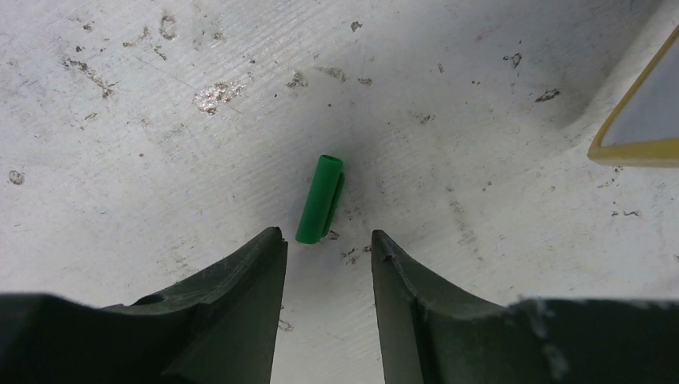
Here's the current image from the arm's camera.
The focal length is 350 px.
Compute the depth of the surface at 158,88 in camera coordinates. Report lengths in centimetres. about 14.6 centimeters
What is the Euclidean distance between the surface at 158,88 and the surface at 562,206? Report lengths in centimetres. about 19.9 centimeters
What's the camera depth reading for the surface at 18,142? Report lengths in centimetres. about 15.1 centimeters
